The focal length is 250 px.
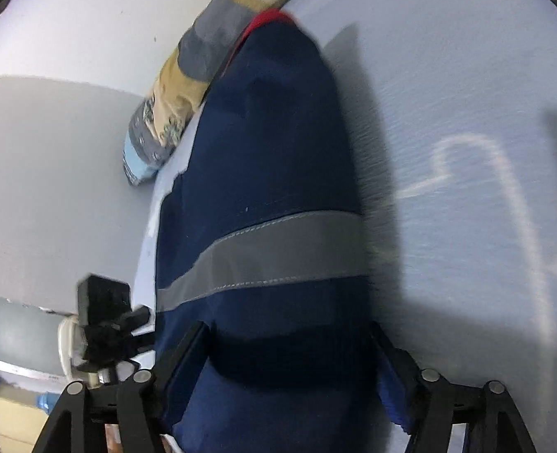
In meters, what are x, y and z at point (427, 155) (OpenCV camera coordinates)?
(0.068, -0.035, 0.100)

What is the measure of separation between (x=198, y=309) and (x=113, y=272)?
2.709 ft

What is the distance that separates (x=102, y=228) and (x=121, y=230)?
7.8 cm

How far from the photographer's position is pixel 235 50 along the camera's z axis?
41.8 centimetres

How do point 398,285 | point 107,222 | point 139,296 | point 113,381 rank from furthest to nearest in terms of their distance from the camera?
point 107,222, point 139,296, point 113,381, point 398,285

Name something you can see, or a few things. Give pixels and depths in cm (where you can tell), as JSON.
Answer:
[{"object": "grey band", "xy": [268, 256]}, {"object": "pale blue bedsheet", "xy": [462, 98], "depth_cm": 8.7}, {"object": "patterned pillow", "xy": [177, 98], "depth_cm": 52.6}, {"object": "old monitor", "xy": [20, 338]}]

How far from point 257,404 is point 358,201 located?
102 millimetres

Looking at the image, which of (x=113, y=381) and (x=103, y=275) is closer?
(x=113, y=381)

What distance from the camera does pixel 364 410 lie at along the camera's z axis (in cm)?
7.9

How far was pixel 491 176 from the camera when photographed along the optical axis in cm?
7.4

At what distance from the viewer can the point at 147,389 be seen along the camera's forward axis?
0.06 meters

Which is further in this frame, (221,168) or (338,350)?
(221,168)

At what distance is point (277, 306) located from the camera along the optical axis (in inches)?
3.76

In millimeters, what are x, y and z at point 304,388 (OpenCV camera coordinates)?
(10, 62, 83)

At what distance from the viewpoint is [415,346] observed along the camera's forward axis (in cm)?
8.3

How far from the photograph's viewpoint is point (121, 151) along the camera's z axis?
0.88 metres

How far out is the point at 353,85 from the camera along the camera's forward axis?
0.489 feet

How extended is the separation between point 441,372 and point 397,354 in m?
0.02
